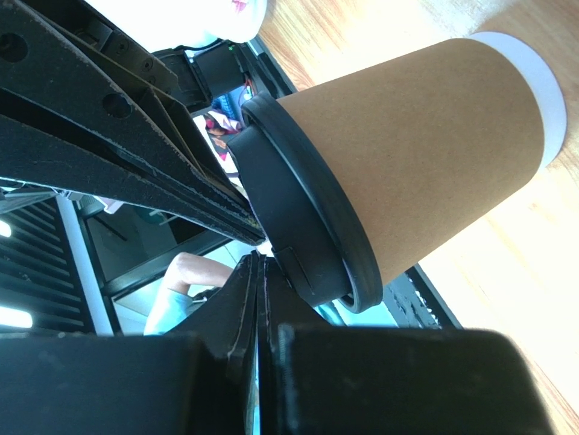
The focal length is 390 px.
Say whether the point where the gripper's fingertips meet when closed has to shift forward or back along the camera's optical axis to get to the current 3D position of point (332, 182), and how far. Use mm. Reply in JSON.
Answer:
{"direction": "back", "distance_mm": 39}

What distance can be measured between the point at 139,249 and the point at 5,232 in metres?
1.63

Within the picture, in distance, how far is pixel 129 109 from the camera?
125 mm

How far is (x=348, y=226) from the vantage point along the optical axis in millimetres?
111

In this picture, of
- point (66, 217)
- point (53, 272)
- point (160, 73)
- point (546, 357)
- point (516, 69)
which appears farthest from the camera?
point (66, 217)

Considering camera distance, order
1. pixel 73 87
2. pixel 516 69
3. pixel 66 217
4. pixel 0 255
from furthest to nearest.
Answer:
1. pixel 66 217
2. pixel 0 255
3. pixel 516 69
4. pixel 73 87

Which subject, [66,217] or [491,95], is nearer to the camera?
[491,95]

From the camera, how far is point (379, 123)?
11.8 cm

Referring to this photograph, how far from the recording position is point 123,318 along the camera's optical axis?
168.54 inches

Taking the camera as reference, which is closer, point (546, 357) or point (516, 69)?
point (516, 69)

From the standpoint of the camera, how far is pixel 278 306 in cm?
9.2

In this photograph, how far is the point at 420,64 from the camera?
132 millimetres

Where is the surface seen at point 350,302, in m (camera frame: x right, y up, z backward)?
(0.021, -0.029, -0.134)

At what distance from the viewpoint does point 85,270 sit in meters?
4.25

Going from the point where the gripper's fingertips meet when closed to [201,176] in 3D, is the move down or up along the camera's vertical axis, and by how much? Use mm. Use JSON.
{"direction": "up", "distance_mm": 32}

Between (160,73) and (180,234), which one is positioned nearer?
(160,73)

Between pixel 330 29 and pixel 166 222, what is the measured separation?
16.665ft

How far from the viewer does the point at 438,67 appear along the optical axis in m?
0.13

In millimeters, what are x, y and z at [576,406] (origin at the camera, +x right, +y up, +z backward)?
(154, -101, -220)

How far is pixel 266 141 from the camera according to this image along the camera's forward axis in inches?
4.72

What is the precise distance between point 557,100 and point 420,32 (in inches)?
2.92

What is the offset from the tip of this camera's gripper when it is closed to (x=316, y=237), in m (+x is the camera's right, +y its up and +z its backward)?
(0.020, 0.011, 0.034)

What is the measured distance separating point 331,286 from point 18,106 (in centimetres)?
10.9

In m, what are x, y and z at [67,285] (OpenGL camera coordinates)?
(-2.391, -0.731, -3.997)

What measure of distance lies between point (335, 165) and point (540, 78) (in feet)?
0.26

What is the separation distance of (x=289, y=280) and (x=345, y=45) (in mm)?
195

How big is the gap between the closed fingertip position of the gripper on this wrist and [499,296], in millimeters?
165
